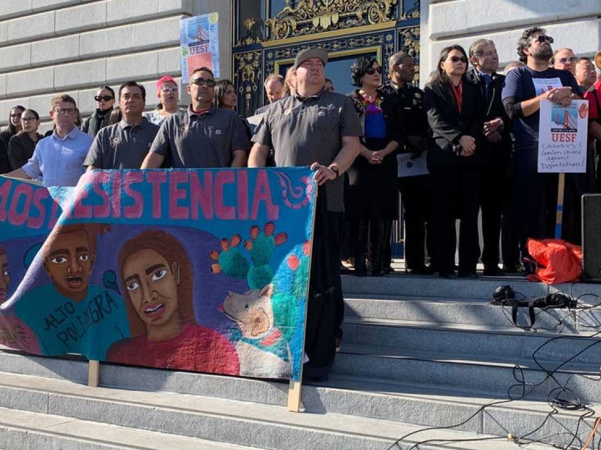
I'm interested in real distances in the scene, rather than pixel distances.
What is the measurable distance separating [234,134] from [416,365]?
246cm

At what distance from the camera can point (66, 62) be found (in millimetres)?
15514

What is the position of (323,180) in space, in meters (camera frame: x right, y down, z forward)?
(0.15, -0.30, 5.52)

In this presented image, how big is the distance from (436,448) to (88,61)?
12.5m

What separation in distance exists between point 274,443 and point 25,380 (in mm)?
2563

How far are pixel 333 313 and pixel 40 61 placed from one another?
39.9 feet

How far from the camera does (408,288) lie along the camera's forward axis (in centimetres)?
701

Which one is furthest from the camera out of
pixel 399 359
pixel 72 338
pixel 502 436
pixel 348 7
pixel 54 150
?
pixel 348 7

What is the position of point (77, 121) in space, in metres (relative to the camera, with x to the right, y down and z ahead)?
(-2.50, -1.16, 9.10)

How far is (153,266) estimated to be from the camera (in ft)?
20.1

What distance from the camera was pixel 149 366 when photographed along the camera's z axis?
610 centimetres

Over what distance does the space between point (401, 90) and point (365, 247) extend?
1593 millimetres

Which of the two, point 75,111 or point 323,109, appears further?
point 75,111

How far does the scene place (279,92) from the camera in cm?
872

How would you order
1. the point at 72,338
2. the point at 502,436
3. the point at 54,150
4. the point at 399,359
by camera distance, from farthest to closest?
1. the point at 54,150
2. the point at 72,338
3. the point at 399,359
4. the point at 502,436

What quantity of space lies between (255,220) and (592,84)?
4449 millimetres

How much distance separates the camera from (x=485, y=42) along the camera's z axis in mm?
7885

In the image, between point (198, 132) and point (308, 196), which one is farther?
point (198, 132)

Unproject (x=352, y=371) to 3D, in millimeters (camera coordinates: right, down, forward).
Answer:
(356, 1010, 5676)

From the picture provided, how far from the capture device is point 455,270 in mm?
7990

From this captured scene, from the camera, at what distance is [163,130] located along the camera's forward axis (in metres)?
6.83

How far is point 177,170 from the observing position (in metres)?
6.15

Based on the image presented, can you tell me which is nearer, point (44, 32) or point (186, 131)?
point (186, 131)
